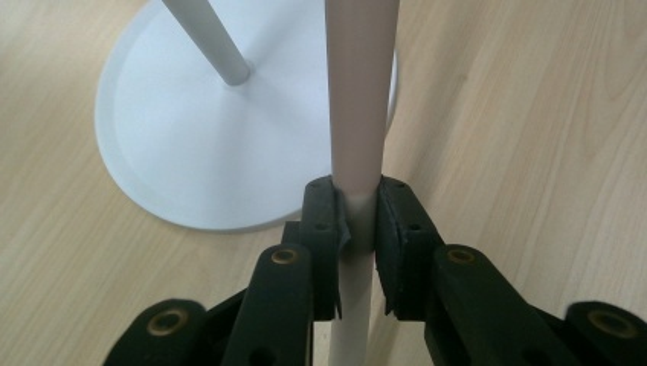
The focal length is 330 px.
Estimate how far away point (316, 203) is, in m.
0.09
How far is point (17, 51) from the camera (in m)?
0.27
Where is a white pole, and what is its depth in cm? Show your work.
Location: (214, 44)
Edges: (198, 45), (222, 26)
Size in the image = √((222 - 198)² + (45 - 26)²) = 31 px
True size ≈ 1.7 cm
Distance from the camera = focal length × true size / size in the image = 330 × 1.7 / 31 = 18.1 cm
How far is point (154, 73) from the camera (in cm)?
23.2
